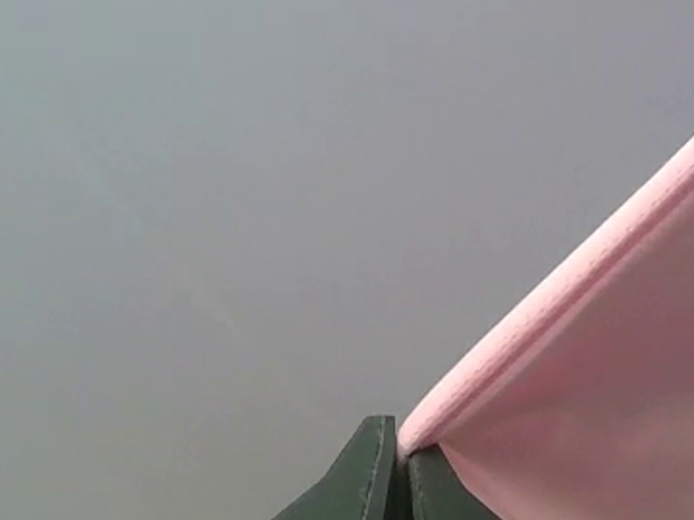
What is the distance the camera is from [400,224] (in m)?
0.771

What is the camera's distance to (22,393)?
711mm

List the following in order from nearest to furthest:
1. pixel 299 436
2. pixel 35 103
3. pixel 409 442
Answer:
1. pixel 409 442
2. pixel 35 103
3. pixel 299 436

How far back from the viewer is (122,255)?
72.2 centimetres

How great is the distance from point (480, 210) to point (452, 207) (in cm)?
3.2

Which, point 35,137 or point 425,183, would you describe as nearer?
point 35,137

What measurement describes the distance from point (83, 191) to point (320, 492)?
0.662 meters

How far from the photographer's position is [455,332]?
0.795 metres

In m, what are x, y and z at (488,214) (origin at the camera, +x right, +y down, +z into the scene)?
(0.149, -0.046, 0.791)

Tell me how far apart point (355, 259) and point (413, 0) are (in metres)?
0.256

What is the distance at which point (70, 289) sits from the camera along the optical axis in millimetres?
715

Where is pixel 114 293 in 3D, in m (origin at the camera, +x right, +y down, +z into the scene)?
(-0.215, 0.033, 0.722)

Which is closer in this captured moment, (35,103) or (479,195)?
(35,103)

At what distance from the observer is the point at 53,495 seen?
71.8cm

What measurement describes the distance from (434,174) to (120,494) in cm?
44.2

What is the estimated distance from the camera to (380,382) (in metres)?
0.780

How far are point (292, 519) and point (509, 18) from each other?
0.762 meters

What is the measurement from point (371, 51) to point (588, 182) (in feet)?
0.890

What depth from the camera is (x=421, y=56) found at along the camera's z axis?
2.509 feet

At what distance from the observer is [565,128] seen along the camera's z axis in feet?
2.637

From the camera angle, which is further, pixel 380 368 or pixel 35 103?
pixel 380 368

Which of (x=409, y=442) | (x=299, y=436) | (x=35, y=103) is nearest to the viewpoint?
(x=409, y=442)

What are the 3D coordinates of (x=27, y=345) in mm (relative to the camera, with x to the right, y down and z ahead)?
(-292, 80, 710)
